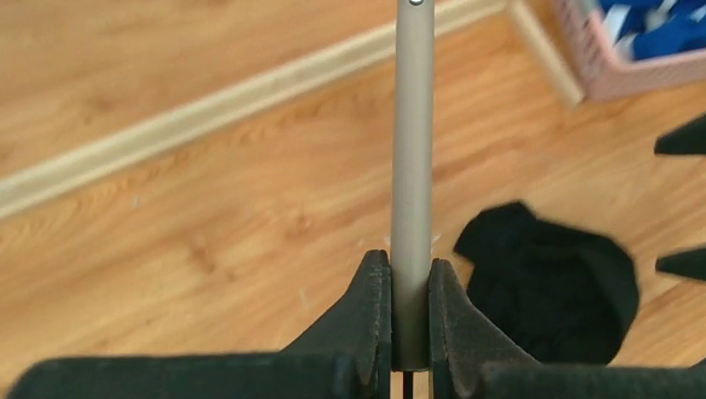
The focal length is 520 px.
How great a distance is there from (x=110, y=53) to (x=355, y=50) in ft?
0.789

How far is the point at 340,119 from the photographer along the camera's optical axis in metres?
0.516

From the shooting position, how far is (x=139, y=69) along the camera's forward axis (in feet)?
1.748

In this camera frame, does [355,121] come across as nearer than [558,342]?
No

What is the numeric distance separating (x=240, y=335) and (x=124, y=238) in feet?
0.442

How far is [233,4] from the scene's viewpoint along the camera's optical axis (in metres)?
0.556

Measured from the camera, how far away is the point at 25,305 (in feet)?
1.528

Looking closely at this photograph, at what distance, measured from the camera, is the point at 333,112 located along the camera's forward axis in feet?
1.701

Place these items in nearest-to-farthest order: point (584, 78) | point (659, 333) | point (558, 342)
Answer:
point (558, 342)
point (659, 333)
point (584, 78)

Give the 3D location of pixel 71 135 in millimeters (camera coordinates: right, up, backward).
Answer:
(-256, 59, -512)

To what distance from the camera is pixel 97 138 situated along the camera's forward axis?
1.678ft

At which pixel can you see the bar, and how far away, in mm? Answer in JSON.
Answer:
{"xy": [413, 151], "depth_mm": 129}

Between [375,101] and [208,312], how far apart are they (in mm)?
250

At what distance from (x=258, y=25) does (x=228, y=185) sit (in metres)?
0.173

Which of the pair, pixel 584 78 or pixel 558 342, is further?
pixel 584 78

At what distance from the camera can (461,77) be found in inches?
20.87

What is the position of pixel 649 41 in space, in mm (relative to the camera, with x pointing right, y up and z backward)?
(280, 150, -460)

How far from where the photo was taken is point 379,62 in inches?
20.96
